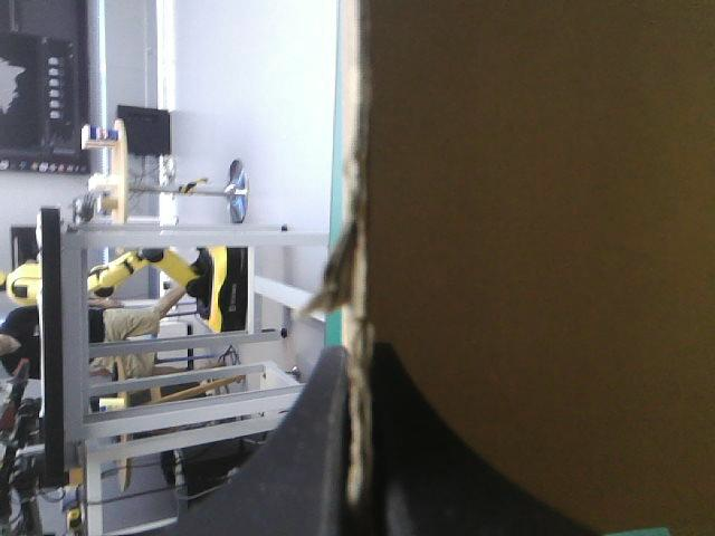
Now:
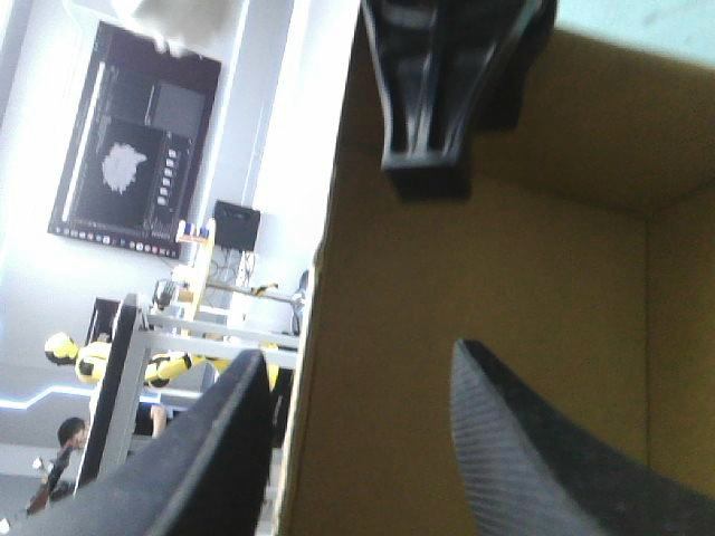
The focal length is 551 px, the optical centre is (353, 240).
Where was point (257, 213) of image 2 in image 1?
[165, 113]
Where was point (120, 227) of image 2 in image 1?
[15, 149]
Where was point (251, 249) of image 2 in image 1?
[168, 152]
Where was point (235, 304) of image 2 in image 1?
[164, 208]
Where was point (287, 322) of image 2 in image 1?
[224, 216]
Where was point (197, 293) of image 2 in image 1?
[120, 198]
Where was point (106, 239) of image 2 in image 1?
[4, 164]
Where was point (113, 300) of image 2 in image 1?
[29, 226]
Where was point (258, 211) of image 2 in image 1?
[166, 111]
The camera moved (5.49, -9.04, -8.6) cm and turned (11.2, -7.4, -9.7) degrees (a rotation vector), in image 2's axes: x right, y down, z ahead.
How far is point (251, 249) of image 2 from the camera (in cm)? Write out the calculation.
Match in image 1: (168, 152)
Lens distortion: small
With the camera's turn undone = (168, 152) rotated by (-11.2, 7.4, 9.7) degrees = (254, 239)
Disparity in y = 239 - 249 = -10 px
Pixels from centre = 239 - 240 = -1 px
Depth = (focal length * move down - pixels from centre * move ahead) / disparity = (551 * (-9.04) - (-1) * (-8.6)) / (-10) = (-4981.04 - 8.6) / (-10) = -4989.64 / (-10) = 499.0 cm
